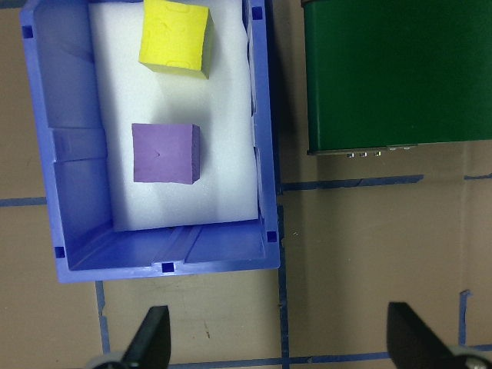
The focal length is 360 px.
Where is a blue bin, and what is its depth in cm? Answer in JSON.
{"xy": [91, 251], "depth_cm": 36.6}
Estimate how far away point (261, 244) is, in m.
0.358
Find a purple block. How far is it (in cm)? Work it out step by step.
Location: (166, 149)
Edges: (166, 124), (166, 181)
Apparent span = 181 - 124 = 57 px
True span ≈ 5.7 cm
Distance from the camera = focal length × true span / apparent span = 360 × 5.7 / 57 = 36.0 cm
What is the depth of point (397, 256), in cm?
46.5
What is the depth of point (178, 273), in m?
0.326
